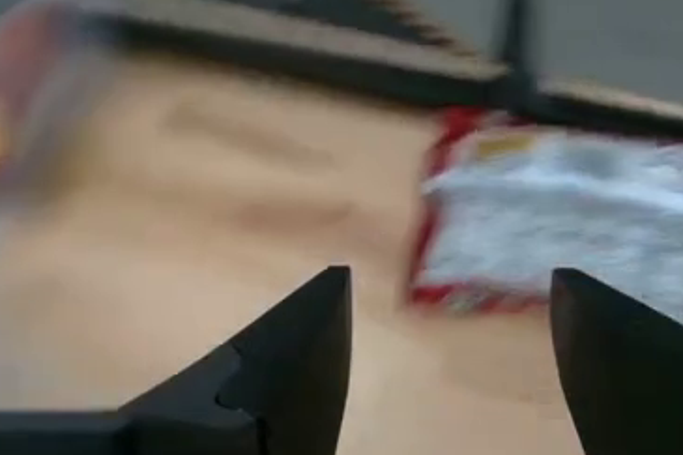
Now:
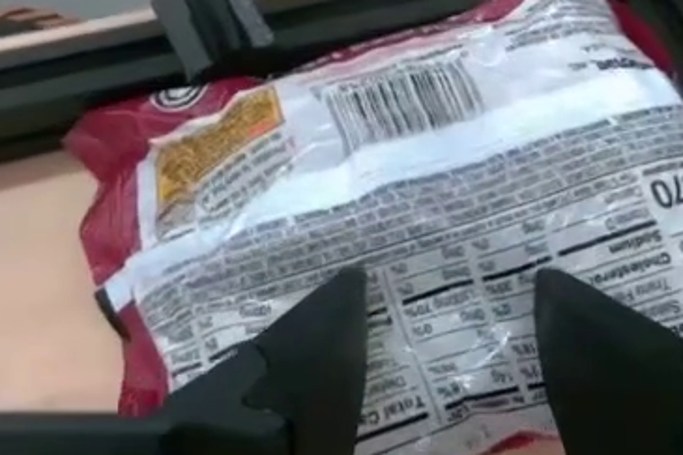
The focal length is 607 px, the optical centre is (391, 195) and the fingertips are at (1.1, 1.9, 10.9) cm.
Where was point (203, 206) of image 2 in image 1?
[488, 167]
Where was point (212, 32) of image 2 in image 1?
[519, 97]
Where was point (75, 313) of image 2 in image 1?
[408, 185]
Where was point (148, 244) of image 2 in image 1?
[454, 171]
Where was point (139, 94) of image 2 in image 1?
[478, 107]
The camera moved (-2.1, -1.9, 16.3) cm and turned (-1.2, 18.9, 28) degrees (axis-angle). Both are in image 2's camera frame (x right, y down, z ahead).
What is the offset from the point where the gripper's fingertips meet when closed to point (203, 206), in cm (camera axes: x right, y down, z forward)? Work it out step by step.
In image 1: (488, 167)
Lens distortion: small
With the camera's turn undone = (488, 167) rotated by (1.2, -18.9, -28) degrees = (266, 160)
Disparity in x = 266 − 203 = 63 px
Pixels from centre = 266 − 391 = -125 px
Depth = (focal length × move right − pixels from centre × move ahead) ÷ disparity = (607 × (-2.1) − (-125) × 16.3) ÷ 63 = (-1274.7 − (-2037.5)) ÷ 63 = 762.8 ÷ 63 = 12.1 cm
Right of the camera = (x − centre x) × depth ÷ focal length = (203 − 391) × 12.1 ÷ 607 = -3.7 cm
Down from the camera = (y − centre y) × depth ÷ focal length = (206 − 195) × 12.1 ÷ 607 = 0.2 cm
Offset = (right, down, depth) − fingertips = (-3.7, 0.2, 12.1) − (1.1, 1.9, 10.9) = (-4.8, -1.7, 1.2) cm
Between the fingers? no
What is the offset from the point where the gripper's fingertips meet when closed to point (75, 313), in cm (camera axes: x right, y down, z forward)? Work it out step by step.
In image 1: (408, 185)
Lens distortion: small
With the camera's turn undone = (408, 185) rotated by (1.2, -18.9, -28) degrees = (200, 215)
Disparity in x = 200 − 75 = 125 px
Pixels from centre = 200 − 391 = -191 px
Depth = (focal length × move right − pixels from centre × move ahead) ÷ disparity = (607 × (-2.1) − (-191) × 16.3) ÷ 125 = (-1274.7 − (-3113.3)) ÷ 125 = 1838.6 ÷ 125 = 14.7 cm
Right of the camera = (x − centre x) × depth ÷ focal length = (75 − 391) × 14.7 ÷ 607 = -7.7 cm
Down from the camera = (y − centre y) × depth ÷ focal length = (313 − 195) × 14.7 ÷ 607 = 2.9 cm
Offset = (right, down, depth) − fingertips = (-7.7, 2.9, 14.7) − (1.1, 1.9, 10.9) = (-8.8, 1.0, 3.8) cm
Between the fingers? no
